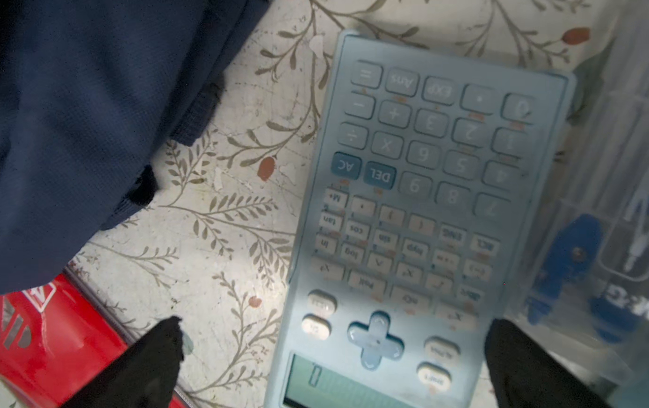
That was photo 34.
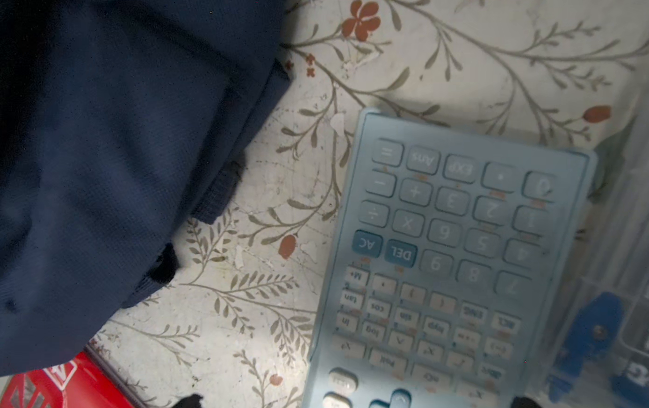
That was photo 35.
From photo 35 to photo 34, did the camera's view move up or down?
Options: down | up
down
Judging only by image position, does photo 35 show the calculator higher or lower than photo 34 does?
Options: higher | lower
lower
